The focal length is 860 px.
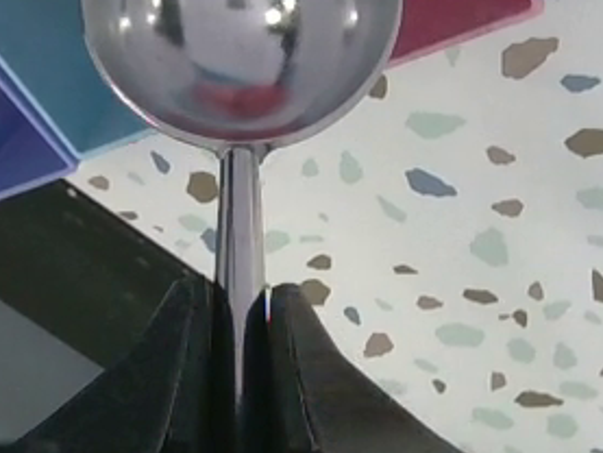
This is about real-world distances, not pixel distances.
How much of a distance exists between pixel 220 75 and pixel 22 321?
38.3 centimetres

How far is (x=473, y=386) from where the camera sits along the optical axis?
0.40m

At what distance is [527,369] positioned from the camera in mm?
380

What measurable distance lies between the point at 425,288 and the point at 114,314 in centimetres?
16.7

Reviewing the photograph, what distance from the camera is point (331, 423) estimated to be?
85 mm

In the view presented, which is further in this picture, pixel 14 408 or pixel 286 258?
pixel 14 408

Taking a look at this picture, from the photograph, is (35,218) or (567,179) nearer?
(567,179)

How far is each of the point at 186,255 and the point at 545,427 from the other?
0.602ft

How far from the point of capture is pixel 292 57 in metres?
0.12

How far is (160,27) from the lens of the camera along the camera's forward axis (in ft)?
0.40

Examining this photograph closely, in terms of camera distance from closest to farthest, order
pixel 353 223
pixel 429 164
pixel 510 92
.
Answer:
pixel 510 92 → pixel 429 164 → pixel 353 223

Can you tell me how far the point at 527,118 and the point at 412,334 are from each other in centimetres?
13.0

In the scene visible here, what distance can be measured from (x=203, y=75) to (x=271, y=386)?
4.7 centimetres

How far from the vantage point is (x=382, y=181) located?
0.33 m

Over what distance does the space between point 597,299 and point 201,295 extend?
24.7 cm

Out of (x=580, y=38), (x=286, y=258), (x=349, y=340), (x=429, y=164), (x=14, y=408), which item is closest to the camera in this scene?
(x=580, y=38)

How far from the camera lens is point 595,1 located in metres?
0.26

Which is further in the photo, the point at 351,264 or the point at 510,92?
the point at 351,264

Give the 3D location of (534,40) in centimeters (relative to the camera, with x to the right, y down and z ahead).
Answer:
(7.3, -5.8, 27.0)

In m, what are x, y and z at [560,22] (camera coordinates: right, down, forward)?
(0.079, -0.062, 0.264)

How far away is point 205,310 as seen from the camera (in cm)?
12.2

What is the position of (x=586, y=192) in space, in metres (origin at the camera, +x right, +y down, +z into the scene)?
(0.100, -0.012, 0.306)

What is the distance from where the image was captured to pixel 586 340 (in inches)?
14.06
